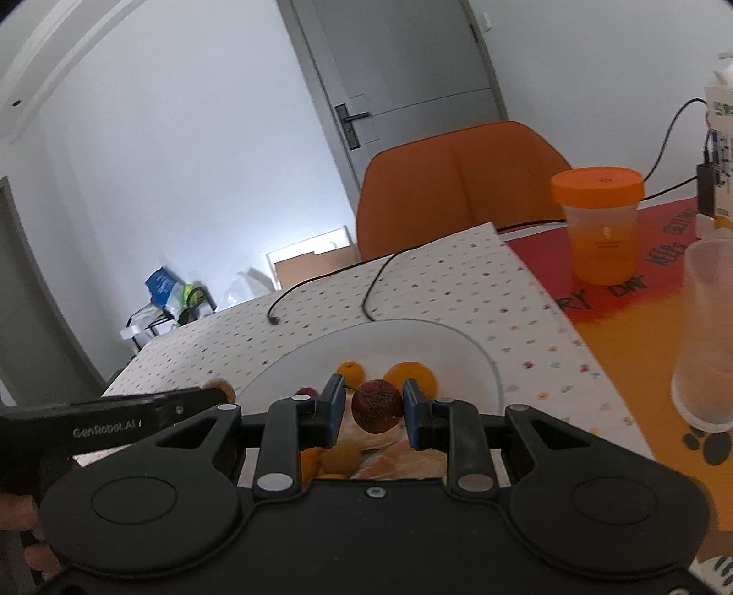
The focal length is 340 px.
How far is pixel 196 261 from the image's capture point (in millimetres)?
1841

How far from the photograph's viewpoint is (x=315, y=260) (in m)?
1.741

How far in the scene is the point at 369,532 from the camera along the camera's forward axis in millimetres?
45

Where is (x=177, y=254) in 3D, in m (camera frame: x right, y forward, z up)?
(-1.214, 1.824, 0.299)

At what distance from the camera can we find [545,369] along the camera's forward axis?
0.233 m

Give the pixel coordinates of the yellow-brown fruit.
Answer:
(341, 453)

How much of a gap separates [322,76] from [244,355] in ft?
4.925

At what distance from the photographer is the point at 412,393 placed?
4.59 inches

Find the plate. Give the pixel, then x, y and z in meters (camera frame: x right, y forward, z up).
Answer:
[467, 353], at (0.063, 0.232, -0.035)

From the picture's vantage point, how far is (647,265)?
0.297 meters

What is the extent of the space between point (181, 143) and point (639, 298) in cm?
204.4

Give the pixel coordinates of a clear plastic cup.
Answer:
(708, 334)

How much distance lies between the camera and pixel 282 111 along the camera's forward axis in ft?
4.827

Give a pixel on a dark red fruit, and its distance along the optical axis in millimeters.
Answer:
(377, 405), 124 millimeters

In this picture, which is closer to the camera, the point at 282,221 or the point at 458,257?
the point at 458,257

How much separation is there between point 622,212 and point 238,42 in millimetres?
1883

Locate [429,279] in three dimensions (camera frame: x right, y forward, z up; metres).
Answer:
(0.065, 0.427, 0.030)

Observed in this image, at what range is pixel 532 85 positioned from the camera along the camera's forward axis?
41.12 inches

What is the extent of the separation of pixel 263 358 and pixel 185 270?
183.0cm

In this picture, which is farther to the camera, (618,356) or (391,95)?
(391,95)

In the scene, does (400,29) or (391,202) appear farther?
(400,29)
